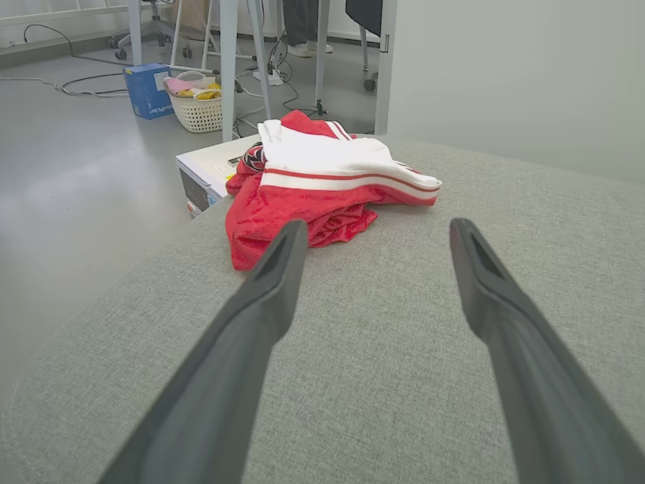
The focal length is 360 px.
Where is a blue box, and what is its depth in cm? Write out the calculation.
Position in the image: (143, 76)
Endpoints: (144, 64), (156, 117)
Apparent size = √((156 - 144)² + (117 - 64)²) = 54 px
Real size ≈ 19.5 cm
Distance = focal length × real size / apparent size = 360 × 19.5 / 54 = 130.0 cm
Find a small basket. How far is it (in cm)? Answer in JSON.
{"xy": [196, 110], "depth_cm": 122.0}
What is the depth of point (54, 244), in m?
0.84
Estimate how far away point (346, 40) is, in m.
2.70
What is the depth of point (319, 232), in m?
0.29
